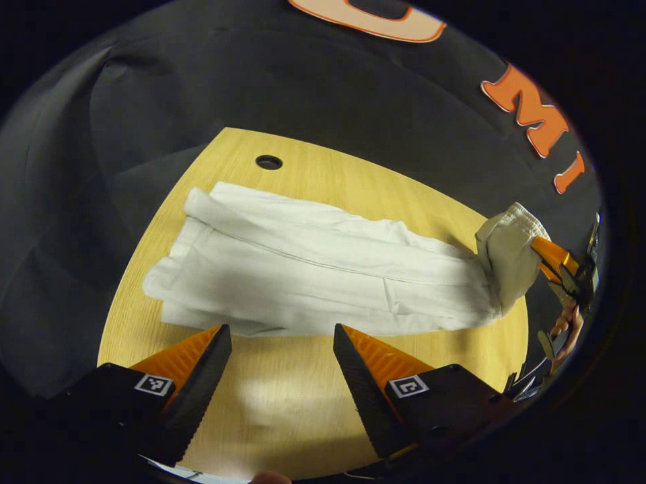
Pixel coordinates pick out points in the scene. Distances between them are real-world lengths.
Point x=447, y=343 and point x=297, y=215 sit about 34.6 centimetres from each other.
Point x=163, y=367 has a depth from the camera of 6.6 centimetres.
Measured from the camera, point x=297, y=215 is 32.6 centimetres away.
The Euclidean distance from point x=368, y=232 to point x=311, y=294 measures 16.5 centimetres.
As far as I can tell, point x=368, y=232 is 35.6 centimetres from the camera.
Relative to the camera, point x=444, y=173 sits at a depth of 50.8 centimetres.
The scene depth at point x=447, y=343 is 27.6 centimetres.
